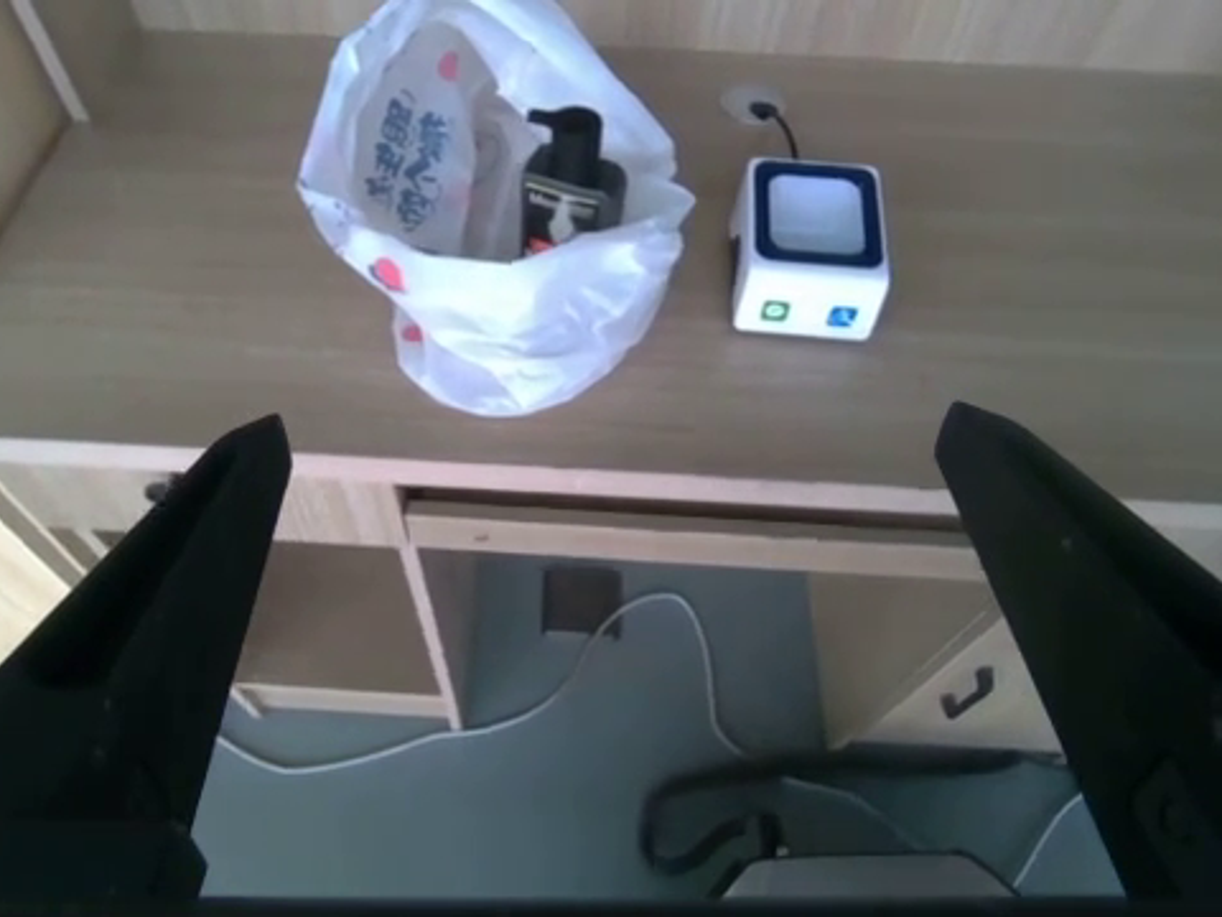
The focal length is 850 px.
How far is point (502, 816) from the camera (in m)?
1.09
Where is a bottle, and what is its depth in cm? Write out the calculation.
Position in the image: (574, 182)
Endpoints: (523, 180), (625, 180)
Apparent size = 625 - 523 = 102 px
Physical size ≈ 6.4 cm
Distance from the camera = focal length * physical size / apparent size = 850 * 6.4 / 102 = 53.3 cm
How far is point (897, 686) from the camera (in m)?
0.91
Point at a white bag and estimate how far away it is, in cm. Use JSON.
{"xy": [518, 327], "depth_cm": 49.6}
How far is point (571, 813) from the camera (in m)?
1.09
